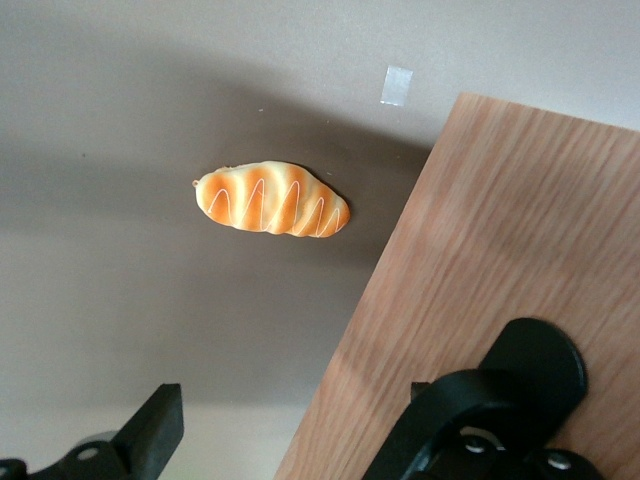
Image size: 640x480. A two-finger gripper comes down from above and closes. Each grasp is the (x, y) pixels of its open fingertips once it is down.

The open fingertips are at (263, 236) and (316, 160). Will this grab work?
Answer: Yes

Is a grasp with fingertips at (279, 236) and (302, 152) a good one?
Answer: Yes

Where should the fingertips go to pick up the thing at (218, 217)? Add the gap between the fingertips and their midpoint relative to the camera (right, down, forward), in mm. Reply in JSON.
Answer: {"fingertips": [[267, 235], [288, 149]], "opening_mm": 81, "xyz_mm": [-40, -45, 340]}

